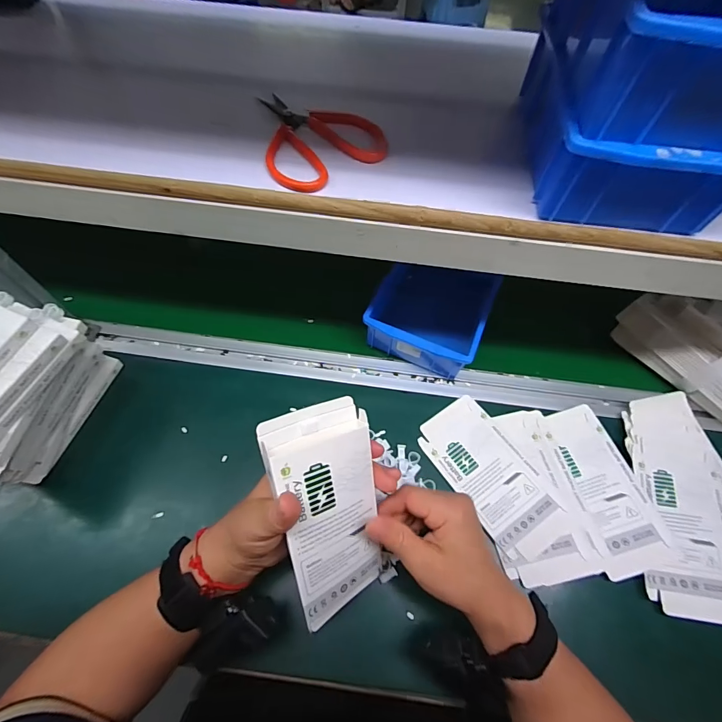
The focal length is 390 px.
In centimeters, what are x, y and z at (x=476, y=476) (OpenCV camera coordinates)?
(12.6, 12.7, 41.8)

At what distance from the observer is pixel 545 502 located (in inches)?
15.83

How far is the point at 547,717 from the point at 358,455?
9.29 inches

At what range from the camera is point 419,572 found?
279 mm

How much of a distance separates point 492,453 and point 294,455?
10.11 inches

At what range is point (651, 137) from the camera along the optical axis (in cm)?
23.4

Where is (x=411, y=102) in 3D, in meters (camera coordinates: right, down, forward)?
(0.060, -0.307, 0.474)

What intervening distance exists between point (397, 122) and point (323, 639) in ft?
1.916

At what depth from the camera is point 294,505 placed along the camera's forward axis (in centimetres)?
23.3

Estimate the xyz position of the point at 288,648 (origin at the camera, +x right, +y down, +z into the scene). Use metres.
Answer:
(-0.067, 0.266, 0.346)

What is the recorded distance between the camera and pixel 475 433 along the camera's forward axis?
1.439 ft

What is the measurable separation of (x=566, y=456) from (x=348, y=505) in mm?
282

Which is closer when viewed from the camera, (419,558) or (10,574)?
(419,558)

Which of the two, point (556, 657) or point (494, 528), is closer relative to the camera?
point (556, 657)

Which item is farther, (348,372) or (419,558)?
(348,372)

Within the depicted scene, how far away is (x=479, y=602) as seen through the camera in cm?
27.8

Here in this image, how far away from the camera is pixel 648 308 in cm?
47.4

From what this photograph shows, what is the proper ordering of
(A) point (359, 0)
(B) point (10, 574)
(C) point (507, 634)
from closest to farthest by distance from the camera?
(C) point (507, 634)
(B) point (10, 574)
(A) point (359, 0)

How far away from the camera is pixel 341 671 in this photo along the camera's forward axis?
0.349m

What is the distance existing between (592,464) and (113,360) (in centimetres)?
56.3

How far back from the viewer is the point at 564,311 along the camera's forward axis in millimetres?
569

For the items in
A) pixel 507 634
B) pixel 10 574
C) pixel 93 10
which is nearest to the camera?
pixel 507 634

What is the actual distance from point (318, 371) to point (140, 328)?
0.250m
